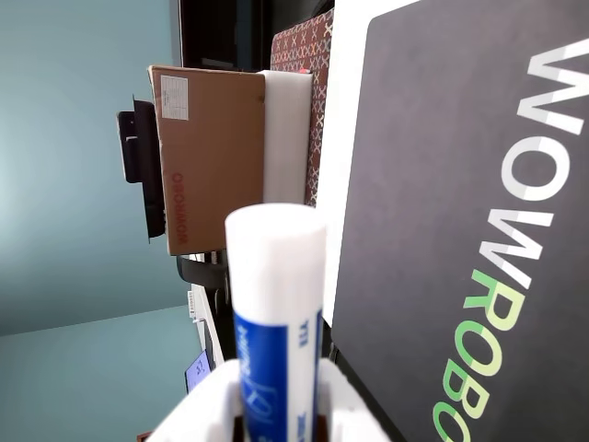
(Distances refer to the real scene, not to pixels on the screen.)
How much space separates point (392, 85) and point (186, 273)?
186.4cm

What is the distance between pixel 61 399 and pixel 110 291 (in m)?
0.82

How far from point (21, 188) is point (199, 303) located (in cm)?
141.2

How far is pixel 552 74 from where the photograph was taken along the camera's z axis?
0.18m

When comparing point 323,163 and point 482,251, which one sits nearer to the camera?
point 482,251

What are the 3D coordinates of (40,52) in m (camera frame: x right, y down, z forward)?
(-1.497, -1.033, 1.871)

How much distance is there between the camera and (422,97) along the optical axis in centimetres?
27.1

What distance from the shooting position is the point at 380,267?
34.4 centimetres

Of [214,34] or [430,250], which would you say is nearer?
[430,250]

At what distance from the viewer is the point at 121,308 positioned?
2.74m

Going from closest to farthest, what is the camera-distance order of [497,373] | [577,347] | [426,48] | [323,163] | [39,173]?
[577,347]
[497,373]
[426,48]
[323,163]
[39,173]

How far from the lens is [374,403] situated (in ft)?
1.31

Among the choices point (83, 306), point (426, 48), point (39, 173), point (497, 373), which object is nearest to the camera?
point (497, 373)

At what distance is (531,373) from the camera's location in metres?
0.21

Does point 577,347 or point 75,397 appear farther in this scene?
point 75,397

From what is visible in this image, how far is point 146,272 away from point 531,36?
2.89 meters

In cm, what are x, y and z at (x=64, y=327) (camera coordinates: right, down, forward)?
(-189.0, 84.5, 265.3)

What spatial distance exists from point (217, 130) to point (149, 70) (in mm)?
158

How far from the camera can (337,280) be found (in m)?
0.43

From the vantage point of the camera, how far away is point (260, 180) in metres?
0.75

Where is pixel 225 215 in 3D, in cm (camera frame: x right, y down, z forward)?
(-15.7, -2.3, 75.0)

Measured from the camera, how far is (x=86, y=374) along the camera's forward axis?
228.6 centimetres

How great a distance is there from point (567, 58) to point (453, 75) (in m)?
0.08
